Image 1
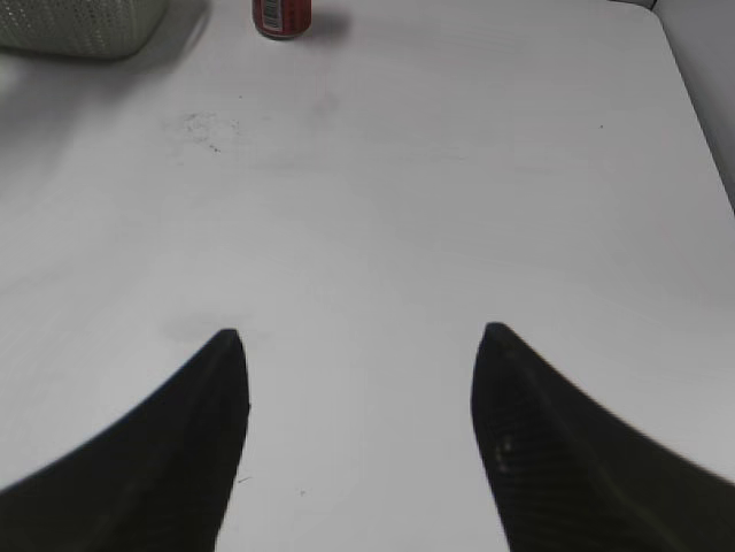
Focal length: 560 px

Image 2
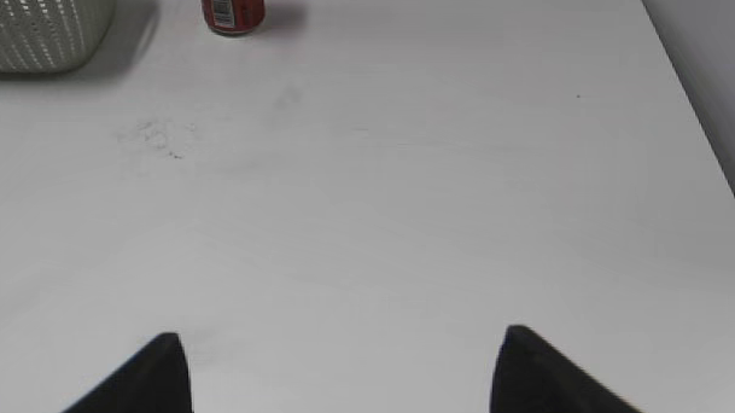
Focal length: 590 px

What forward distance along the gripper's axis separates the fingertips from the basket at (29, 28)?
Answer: 37.5 cm
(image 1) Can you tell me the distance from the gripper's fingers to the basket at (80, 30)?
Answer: 44.6 cm
